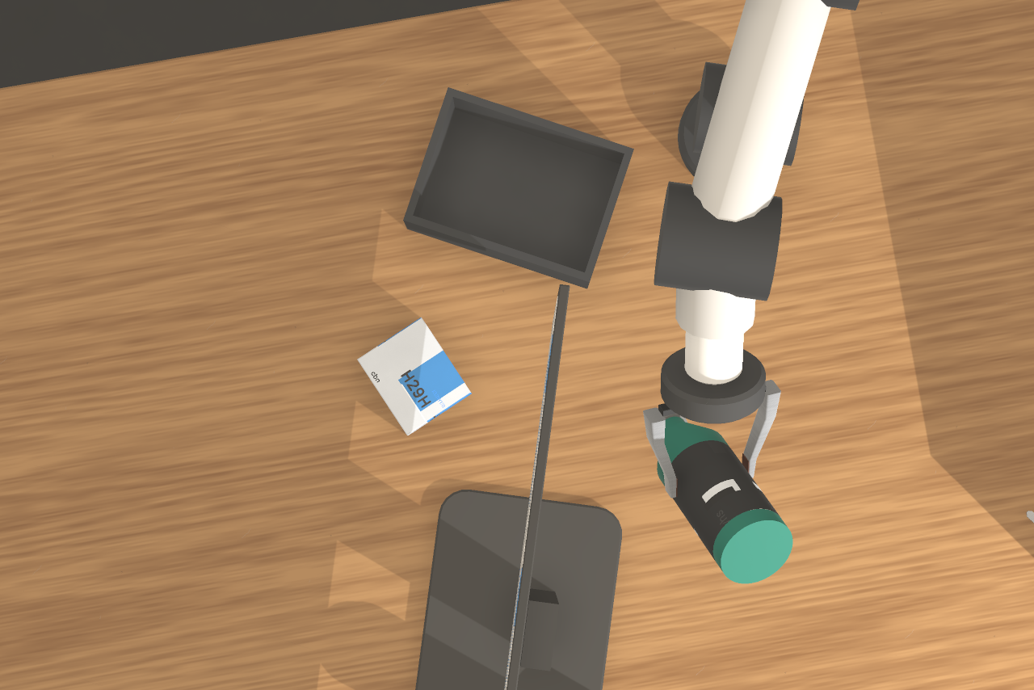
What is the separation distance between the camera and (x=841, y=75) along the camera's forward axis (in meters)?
2.597

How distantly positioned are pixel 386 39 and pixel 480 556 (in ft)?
1.600

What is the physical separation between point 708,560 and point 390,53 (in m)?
0.554

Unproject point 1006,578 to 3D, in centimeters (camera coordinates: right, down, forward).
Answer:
(45.1, 21.5, 257.4)

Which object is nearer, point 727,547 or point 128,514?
point 727,547

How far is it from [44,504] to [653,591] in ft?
1.862

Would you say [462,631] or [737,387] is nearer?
[737,387]

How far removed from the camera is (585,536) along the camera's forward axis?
2.566m

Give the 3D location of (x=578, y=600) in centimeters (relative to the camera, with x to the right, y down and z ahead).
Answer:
(5.7, 23.5, 256.3)

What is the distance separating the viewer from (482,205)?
8.492 ft

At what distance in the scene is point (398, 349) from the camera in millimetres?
2558

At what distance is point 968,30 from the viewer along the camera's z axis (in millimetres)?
2599

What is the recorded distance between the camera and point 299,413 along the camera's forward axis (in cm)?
258.2

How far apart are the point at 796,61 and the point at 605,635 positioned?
0.715m

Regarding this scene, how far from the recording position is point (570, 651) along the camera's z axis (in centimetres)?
256.1

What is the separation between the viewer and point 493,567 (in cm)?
256.5
